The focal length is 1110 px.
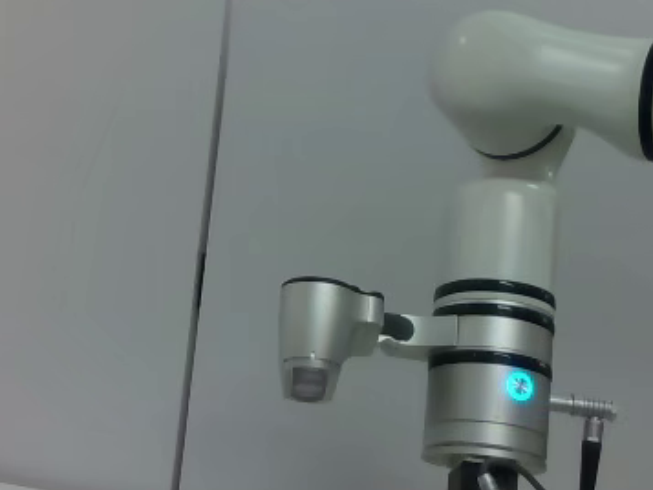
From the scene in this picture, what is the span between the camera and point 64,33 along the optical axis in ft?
2.672

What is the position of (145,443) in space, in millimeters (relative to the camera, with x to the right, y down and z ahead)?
(-137, 151, 833)

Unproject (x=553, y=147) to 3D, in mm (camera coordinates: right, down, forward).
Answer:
(106, -46, 538)

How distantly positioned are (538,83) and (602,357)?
338 mm

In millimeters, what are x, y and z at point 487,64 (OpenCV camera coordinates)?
(72, -81, 514)

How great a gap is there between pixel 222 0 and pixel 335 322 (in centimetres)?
36.9

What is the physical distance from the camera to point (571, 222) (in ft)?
2.582

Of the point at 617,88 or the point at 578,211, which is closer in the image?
the point at 617,88

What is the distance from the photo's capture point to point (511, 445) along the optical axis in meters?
0.485

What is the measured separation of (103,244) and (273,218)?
0.131 metres

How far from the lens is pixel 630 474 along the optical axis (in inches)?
31.38

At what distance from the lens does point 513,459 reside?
1.597ft

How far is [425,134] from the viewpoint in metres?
0.787

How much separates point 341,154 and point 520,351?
32.6 cm

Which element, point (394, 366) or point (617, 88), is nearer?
point (617, 88)

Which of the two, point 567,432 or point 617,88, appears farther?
point 567,432

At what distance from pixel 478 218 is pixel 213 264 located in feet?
1.075

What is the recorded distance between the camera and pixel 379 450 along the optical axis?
812 mm

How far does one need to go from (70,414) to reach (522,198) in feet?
1.474

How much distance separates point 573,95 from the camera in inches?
19.81

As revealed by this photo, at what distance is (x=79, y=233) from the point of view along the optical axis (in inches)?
32.55
